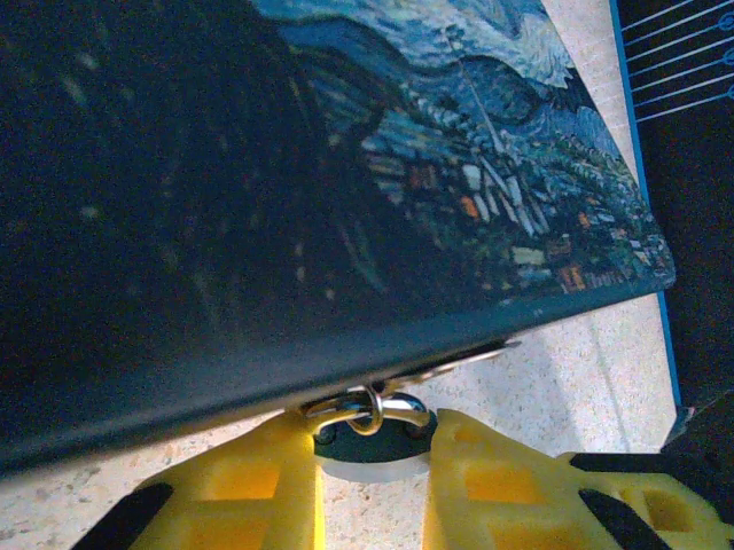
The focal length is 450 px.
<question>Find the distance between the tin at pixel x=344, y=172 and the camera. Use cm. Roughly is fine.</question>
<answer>About 5 centimeters</answer>
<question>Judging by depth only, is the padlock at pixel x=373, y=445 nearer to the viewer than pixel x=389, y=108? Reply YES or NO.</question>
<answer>NO</answer>
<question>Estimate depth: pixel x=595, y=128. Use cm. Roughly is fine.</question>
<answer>About 11 centimeters</answer>
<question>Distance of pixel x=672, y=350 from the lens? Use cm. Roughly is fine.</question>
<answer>About 56 centimeters</answer>
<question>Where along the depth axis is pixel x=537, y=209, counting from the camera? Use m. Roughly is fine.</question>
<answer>About 0.08 meters</answer>
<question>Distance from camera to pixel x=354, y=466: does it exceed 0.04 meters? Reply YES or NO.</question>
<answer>YES</answer>
